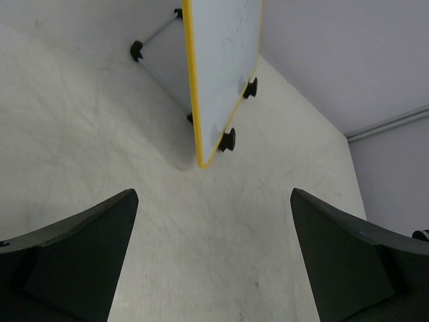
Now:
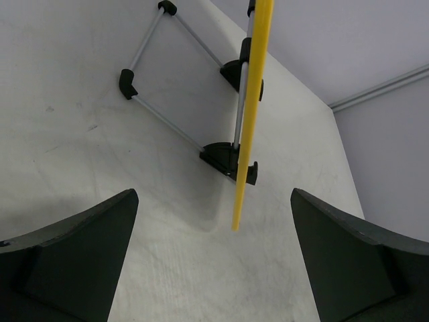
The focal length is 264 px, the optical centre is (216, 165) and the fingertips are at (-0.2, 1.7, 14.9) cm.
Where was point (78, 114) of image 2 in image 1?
[96, 57]
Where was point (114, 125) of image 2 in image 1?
[121, 72]
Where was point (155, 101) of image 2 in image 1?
[156, 69]
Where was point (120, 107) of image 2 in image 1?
[128, 63]
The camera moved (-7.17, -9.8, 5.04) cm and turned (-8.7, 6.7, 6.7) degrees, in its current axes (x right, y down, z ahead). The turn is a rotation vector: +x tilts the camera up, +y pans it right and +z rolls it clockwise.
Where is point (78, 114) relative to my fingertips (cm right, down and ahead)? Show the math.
In image 1: (96, 57)
Lens distortion: small
With the camera's turn undone = (96, 57) rotated by (8.7, -6.7, -6.7) degrees = (28, 16)
Disparity in y = 16 - 114 = -98 px
Pixels from centre = 16 - 165 = -149 px
Depth = (focal length * move down - pixels from centre * move ahead) / disparity = (264 * (-9.8) - (-149) * 5.04) / (-98) = (-2587.2 - (-750.96)) / (-98) = -1836.24 / (-98) = 18.7 cm
Right of the camera = (x - centre x) * depth / focal length = (78 - 216) * 18.7 / 264 = -9.8 cm
Down from the camera = (y - centre y) * depth / focal length = (114 - 165) * 18.7 / 264 = -3.6 cm
Offset = (right, down, depth) - fingertips = (-9.8, -3.6, 18.7) - (-0.2, 1.7, 14.9) = (-9.6, -5.3, 3.8) cm
Between the fingers? no
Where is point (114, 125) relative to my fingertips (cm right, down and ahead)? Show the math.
In image 1: (121, 72)
Lens distortion: small
With the camera's turn undone = (121, 72) rotated by (8.7, -6.7, -6.7) degrees = (62, 33)
Disparity in y = 33 - 125 = -92 px
Pixels from centre = 33 - 165 = -132 px
Depth = (focal length * move down - pixels from centre * move ahead) / disparity = (264 * (-9.8) - (-132) * 5.04) / (-92) = (-2587.2 - (-665.28)) / (-92) = -1921.92 / (-92) = 20.9 cm
Right of the camera = (x - centre x) * depth / focal length = (114 - 216) * 20.9 / 264 = -8.1 cm
Down from the camera = (y - centre y) * depth / focal length = (125 - 165) * 20.9 / 264 = -3.2 cm
Offset = (right, down, depth) - fingertips = (-8.1, -3.2, 20.9) - (-0.2, 1.7, 14.9) = (-7.9, -4.9, 6.0) cm
Between the fingers? no
